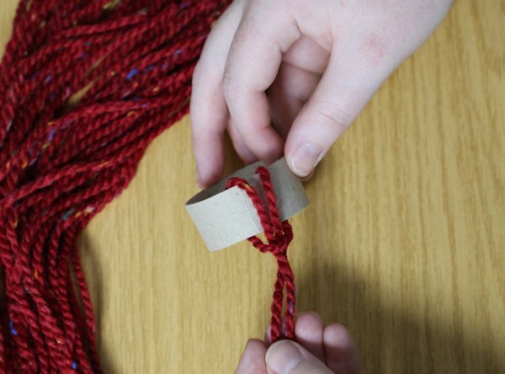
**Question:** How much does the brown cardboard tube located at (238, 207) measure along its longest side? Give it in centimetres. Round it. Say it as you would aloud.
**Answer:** Four centimetres.

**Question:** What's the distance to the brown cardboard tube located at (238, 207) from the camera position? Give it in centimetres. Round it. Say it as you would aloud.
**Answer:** Thirty-four centimetres.

